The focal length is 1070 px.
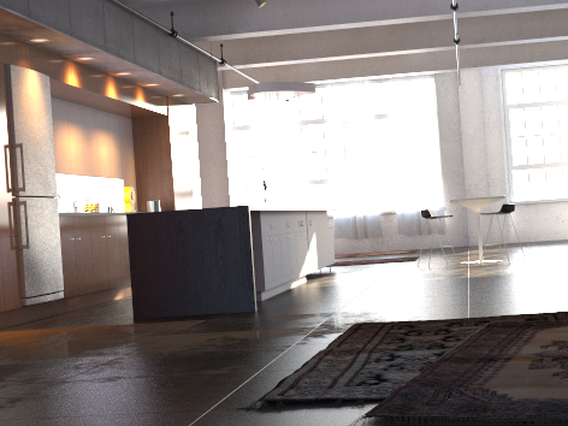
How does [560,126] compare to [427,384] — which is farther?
[560,126]

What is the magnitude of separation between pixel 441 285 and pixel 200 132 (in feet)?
34.5

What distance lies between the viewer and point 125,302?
39.9ft

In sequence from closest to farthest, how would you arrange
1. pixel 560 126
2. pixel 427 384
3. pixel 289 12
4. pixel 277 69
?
pixel 427 384
pixel 289 12
pixel 277 69
pixel 560 126

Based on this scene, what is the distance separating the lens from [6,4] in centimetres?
901

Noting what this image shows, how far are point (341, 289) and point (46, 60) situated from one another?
3.97m

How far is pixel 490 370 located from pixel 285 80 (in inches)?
636

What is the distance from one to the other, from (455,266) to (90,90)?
18.6 ft

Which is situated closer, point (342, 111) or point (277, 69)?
point (277, 69)

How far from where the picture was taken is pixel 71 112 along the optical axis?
1320cm

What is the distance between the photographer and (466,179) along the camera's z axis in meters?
22.7

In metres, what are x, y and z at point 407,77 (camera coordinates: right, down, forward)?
(2.68, -2.94, 23.03)

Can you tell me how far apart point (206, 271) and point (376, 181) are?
44.9 ft

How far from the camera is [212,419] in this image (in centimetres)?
436

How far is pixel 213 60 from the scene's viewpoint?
643 inches

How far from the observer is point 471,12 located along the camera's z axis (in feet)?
47.5

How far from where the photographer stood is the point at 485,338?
6.12 m

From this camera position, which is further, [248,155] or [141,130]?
[248,155]

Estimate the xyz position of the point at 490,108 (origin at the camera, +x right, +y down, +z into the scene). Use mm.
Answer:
(4431, -2234, 22714)

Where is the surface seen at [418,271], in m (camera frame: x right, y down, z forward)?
(1.81, 0.79, 14.30)

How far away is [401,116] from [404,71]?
9.21 feet

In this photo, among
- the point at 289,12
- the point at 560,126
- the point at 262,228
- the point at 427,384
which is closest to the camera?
the point at 427,384

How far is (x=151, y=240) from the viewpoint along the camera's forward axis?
32.1 feet
